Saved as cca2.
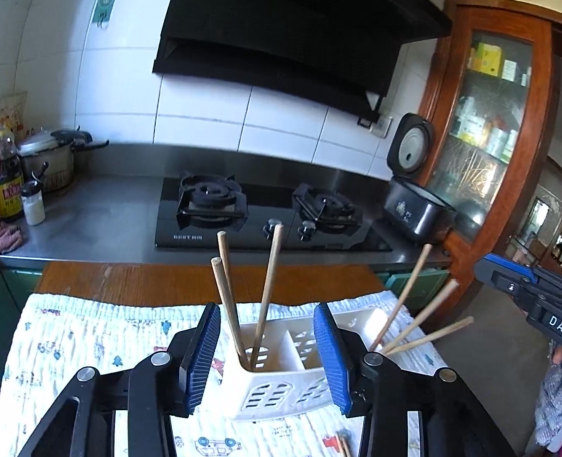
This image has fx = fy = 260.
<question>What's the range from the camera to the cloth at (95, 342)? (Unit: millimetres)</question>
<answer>286 millimeters</answer>
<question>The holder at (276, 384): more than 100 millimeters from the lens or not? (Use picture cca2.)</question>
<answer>Yes</answer>
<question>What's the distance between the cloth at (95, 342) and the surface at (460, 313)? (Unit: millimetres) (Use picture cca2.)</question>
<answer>1451 millimeters</answer>
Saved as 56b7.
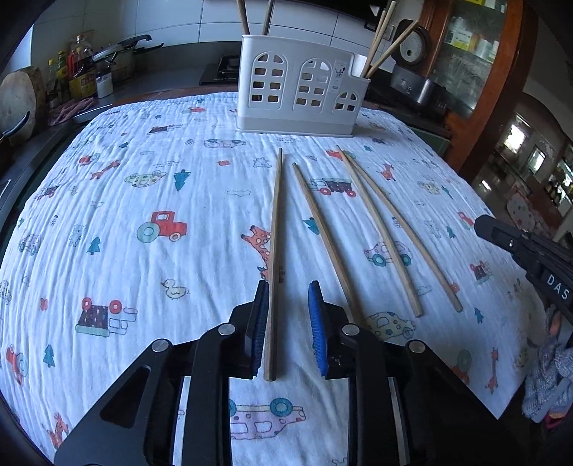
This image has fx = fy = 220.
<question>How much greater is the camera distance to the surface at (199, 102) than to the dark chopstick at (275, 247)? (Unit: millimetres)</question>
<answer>196 millimeters</answer>
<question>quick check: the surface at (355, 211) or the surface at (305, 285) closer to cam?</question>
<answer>The surface at (305, 285)</answer>
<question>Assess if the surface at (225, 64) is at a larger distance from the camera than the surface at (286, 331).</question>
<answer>Yes</answer>
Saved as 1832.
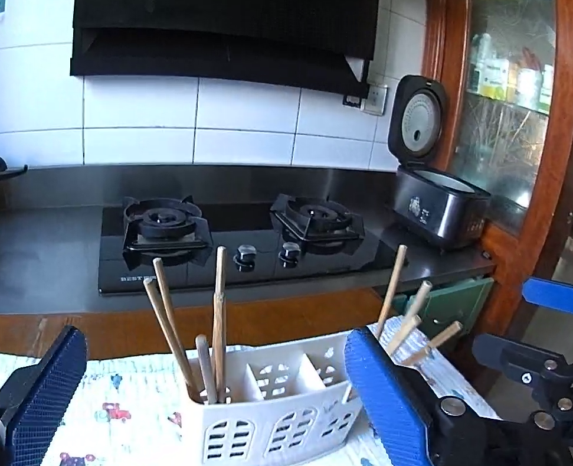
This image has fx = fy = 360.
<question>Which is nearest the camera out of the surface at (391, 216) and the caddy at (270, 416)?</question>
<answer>The caddy at (270, 416)</answer>
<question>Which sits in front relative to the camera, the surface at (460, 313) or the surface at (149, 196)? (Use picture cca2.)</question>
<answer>The surface at (149, 196)</answer>
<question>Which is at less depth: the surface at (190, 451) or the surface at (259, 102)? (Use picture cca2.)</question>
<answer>The surface at (190, 451)</answer>
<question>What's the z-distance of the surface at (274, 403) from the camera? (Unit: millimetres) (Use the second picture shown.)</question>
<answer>100 millimeters</answer>
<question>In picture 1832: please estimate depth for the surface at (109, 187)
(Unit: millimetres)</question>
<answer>963 millimeters</answer>
